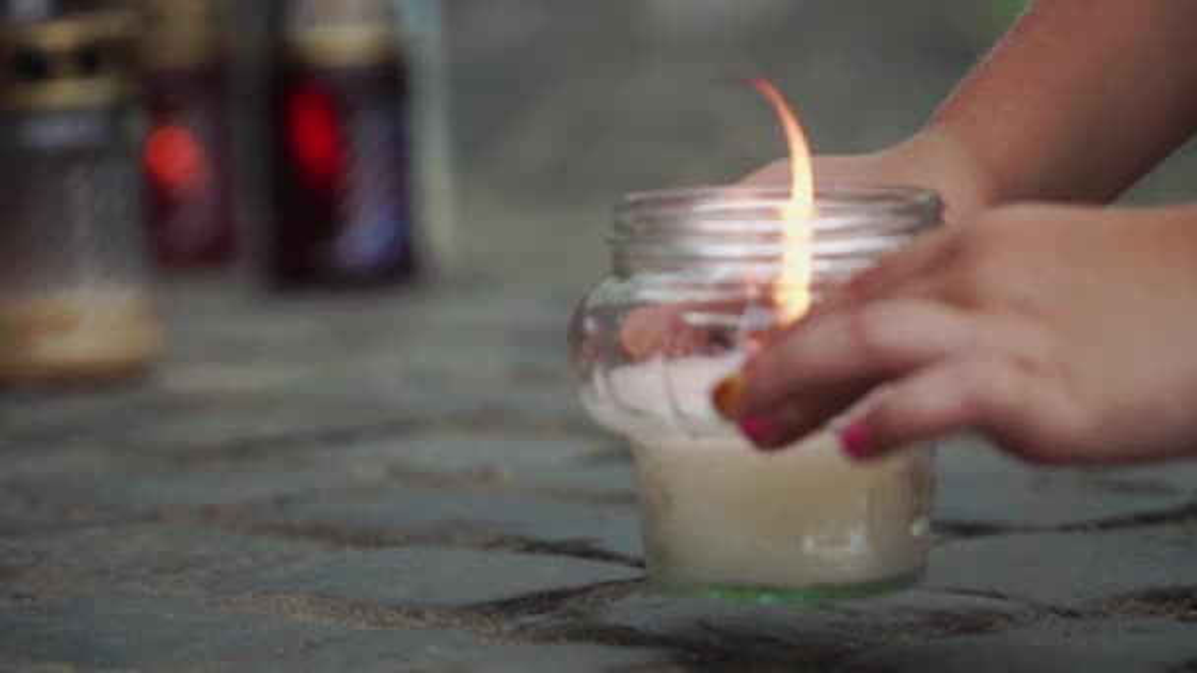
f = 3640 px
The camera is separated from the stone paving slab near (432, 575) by 85.4 cm.
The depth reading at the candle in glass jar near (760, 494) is 74.6 cm.
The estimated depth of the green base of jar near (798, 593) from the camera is 75.6 cm.
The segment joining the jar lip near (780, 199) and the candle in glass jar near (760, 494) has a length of 6.1 cm.
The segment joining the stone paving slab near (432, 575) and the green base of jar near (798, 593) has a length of 12.7 cm.
